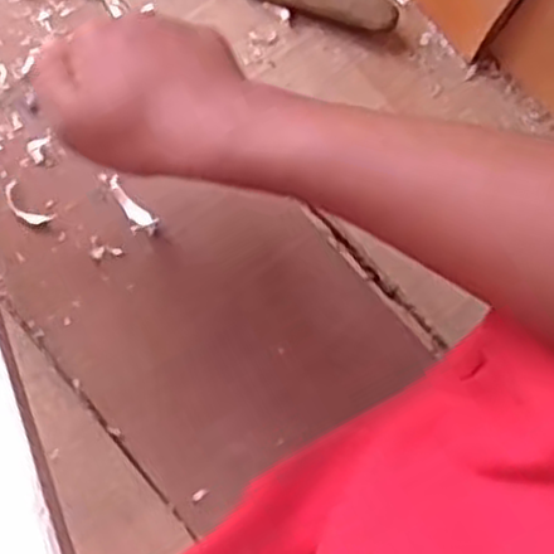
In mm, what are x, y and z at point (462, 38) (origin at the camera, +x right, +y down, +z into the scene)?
(119, -155, 622)

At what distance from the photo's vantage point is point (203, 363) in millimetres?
561

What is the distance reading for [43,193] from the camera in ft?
1.85

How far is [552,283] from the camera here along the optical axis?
1.358ft

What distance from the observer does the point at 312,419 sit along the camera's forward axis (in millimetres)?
557

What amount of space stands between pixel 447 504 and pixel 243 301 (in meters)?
0.17

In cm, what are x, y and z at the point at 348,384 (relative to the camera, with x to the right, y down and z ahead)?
(4.0, 6.2, 56.4)

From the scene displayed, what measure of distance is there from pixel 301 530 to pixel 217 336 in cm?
12.0

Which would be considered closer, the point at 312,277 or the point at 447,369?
the point at 447,369

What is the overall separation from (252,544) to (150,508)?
0.193ft

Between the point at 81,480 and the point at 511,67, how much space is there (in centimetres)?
37.0

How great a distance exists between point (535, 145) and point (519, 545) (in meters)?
0.17

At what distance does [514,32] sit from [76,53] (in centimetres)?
28.5

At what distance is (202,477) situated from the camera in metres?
0.54

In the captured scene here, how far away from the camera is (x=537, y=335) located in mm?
429

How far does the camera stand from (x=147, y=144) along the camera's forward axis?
44.3 cm

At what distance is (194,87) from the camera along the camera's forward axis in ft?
1.46

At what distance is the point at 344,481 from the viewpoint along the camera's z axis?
504 mm

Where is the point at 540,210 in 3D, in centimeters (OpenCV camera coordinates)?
(10.7, -2.8, 40.1)
